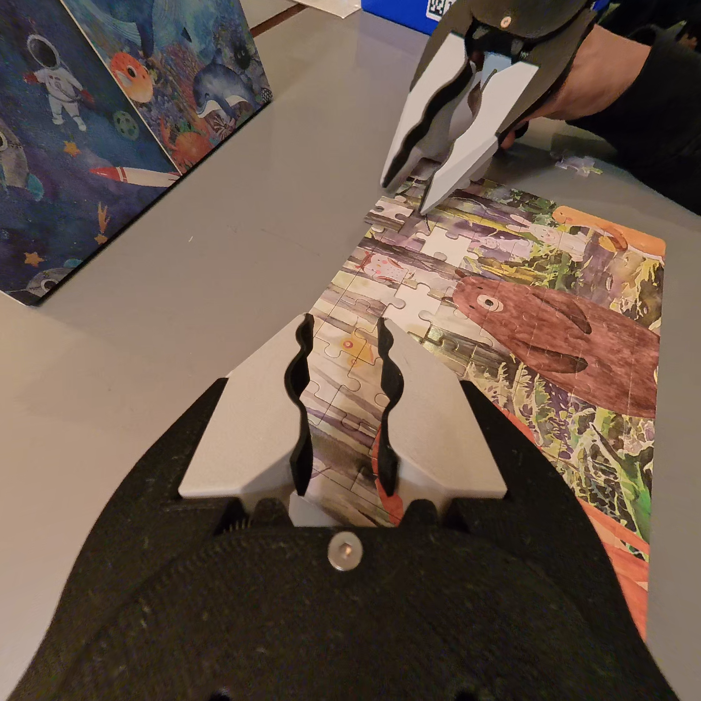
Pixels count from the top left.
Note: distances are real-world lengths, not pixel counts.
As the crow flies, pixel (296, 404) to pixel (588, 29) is 26.9 centimeters.
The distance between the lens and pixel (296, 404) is 8.4 centimeters.
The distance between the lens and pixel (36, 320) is 18.8 centimeters.
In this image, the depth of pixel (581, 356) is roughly 19.0 centimeters.
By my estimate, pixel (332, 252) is 22.3 centimeters from the camera.
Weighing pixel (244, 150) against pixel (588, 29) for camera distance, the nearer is pixel (588, 29).
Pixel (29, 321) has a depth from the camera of 18.7 centimeters.
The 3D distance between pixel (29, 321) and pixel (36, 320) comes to 0.4 centimeters.
